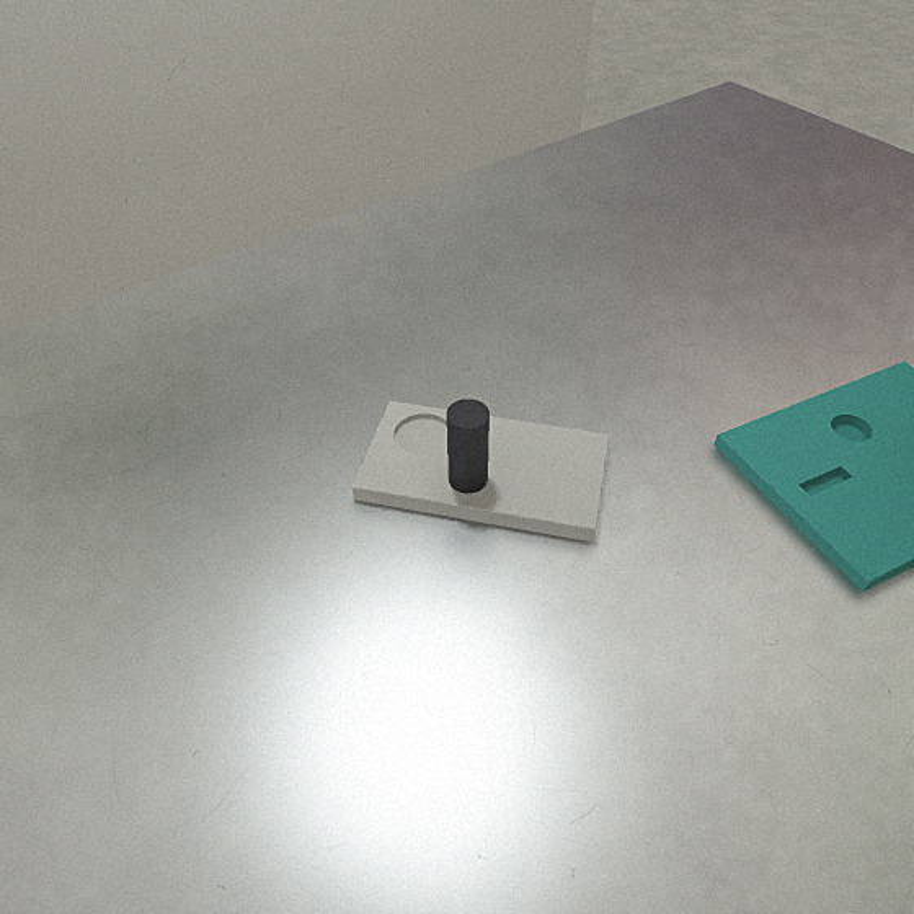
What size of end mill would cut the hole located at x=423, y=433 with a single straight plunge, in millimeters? 32
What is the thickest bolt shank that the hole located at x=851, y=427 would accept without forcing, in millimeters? 22
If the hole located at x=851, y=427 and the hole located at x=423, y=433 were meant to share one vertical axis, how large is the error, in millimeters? 237
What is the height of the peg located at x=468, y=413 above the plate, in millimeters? 47
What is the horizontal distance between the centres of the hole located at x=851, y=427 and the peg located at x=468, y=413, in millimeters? 216
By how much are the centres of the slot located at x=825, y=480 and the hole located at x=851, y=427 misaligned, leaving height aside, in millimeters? 47
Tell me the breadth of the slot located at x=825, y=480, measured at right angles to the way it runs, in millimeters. 9
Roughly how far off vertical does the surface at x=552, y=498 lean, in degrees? 90
